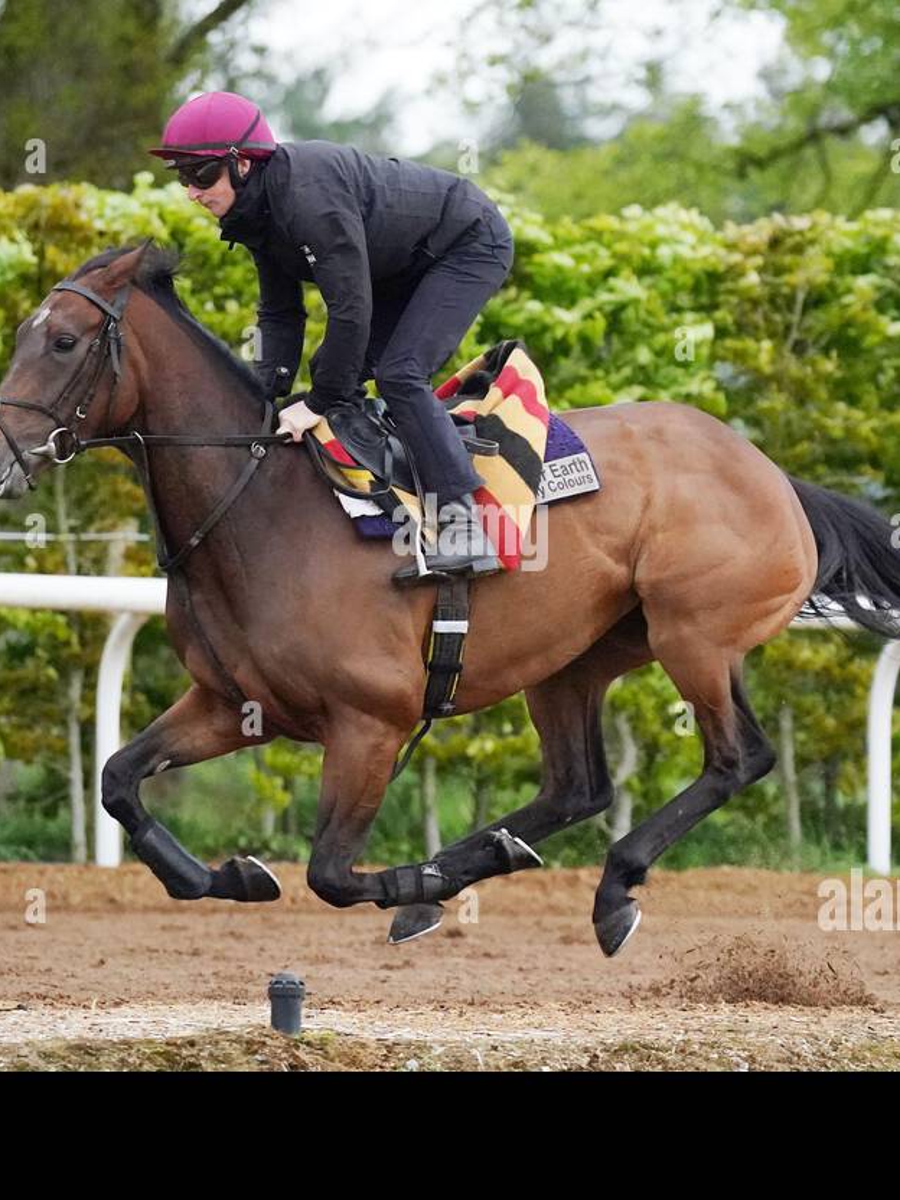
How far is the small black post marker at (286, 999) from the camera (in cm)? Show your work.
Opposite edges: (289, 971), (283, 1035)
Actual size across the line of sight: about 15.9 cm
Apparent size = sqrt((289 - 283)^2 + (1035 - 971)^2) = 64 px
Focal length: about 4340 px
Depth = focal length * actual size / apparent size = 4340 * 15.9 / 64 = 1078.2 cm
